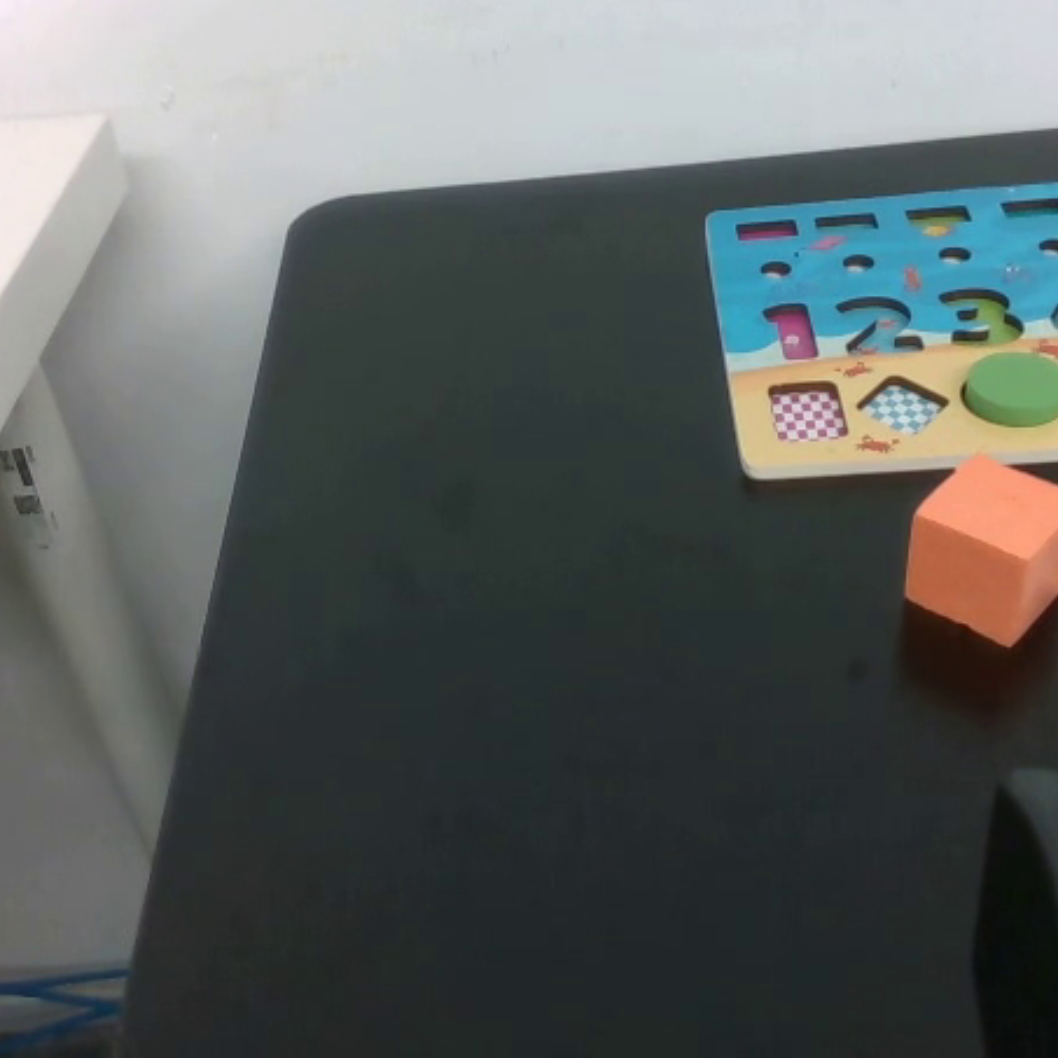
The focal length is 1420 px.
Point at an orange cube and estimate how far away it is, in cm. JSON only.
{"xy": [993, 545], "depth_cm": 39.4}
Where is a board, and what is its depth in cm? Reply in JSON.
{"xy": [862, 304], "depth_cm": 55.6}
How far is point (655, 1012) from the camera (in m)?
0.322
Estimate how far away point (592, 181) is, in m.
0.659
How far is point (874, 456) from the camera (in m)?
0.481
